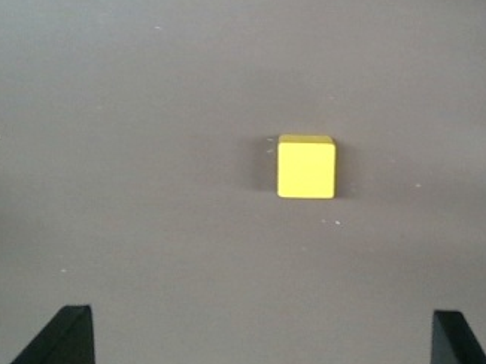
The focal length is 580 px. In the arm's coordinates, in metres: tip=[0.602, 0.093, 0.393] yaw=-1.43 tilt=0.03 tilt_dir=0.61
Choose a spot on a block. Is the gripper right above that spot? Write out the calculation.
Block: pixel (306, 166)
Where the gripper would land: (295, 145)
Error right in the picture ~ 0.009 m
Error up in the picture ~ -0.019 m
Picture right, in the arm's axes = (cos(yaw), sin(yaw)) = (cos(-1.43), sin(-1.43)) = (0.140, -0.990)
Picture up, in the arm's axes = (-sin(yaw), cos(yaw)) = (0.990, 0.140)
Move = error right * picture right + error up * picture up = 0.009 * (0.140, -0.990) + (-0.019) * (0.990, 0.140) = (-0.018, -0.012) m
Goal = tip + move = (0.602, 0.093) + (-0.018, -0.012) = (0.584, 0.081) m
Distance to move = sqrt((-0.018)**2 + (-0.012)**2) = 0.022 m
Lined up (within 0.02 m)? 0.022 >= 0.02, so no
